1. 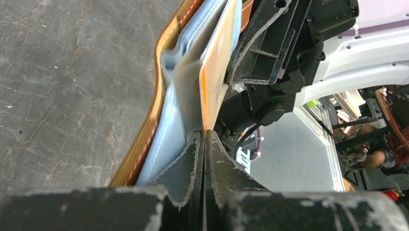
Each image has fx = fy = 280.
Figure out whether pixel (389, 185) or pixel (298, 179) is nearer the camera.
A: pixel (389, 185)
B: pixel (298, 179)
B
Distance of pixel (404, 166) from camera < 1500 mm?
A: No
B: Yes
A
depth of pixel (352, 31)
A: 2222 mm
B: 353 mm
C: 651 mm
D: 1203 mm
B
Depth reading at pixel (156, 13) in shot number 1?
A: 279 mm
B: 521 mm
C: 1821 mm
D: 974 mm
B
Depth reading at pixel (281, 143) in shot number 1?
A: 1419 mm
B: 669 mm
B
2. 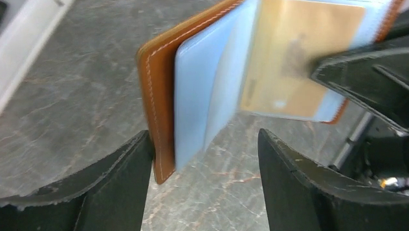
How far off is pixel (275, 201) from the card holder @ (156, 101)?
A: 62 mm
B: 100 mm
A
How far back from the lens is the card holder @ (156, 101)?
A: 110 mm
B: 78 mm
A
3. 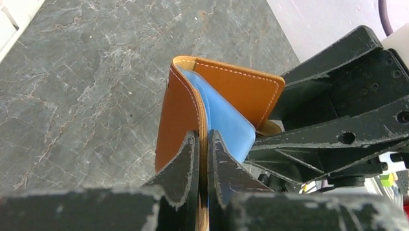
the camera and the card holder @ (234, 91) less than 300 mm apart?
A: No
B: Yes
B
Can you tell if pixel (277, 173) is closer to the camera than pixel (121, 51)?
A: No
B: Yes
B
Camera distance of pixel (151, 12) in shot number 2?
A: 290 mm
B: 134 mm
A
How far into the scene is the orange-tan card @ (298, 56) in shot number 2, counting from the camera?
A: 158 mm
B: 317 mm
A
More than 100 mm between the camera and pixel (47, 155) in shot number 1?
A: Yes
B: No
A
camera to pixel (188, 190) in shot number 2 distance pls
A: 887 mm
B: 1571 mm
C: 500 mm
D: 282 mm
D
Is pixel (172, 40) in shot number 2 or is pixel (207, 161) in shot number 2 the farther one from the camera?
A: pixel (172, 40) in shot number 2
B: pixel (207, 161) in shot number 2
B
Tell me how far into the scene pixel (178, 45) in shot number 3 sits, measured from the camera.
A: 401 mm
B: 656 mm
A
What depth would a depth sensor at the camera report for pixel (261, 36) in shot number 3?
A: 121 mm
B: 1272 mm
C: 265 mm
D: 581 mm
D
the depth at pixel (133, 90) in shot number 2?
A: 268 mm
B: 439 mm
A
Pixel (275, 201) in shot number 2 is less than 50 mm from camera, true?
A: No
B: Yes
A
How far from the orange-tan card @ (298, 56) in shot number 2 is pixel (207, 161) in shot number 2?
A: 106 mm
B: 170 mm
B
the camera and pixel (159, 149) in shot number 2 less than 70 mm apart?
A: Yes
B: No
B
